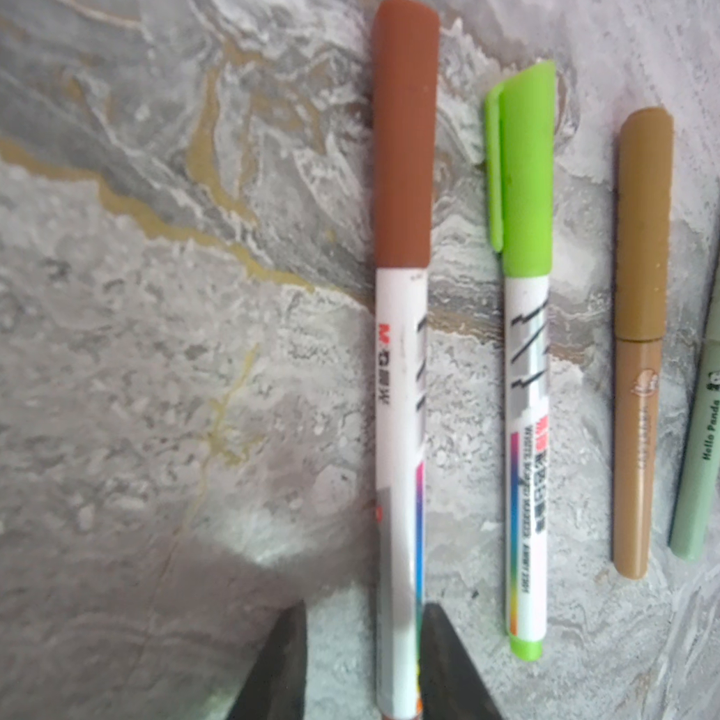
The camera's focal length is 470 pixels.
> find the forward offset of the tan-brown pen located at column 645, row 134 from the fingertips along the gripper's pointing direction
Only counting the approach direction, the tan-brown pen located at column 645, row 134 is forward of the fingertip plane by 7.3 centimeters.
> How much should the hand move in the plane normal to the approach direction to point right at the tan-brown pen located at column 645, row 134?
The in-plane displacement from the gripper axis to the tan-brown pen located at column 645, row 134 amounts to 7.4 centimeters right and 8.2 centimeters up.
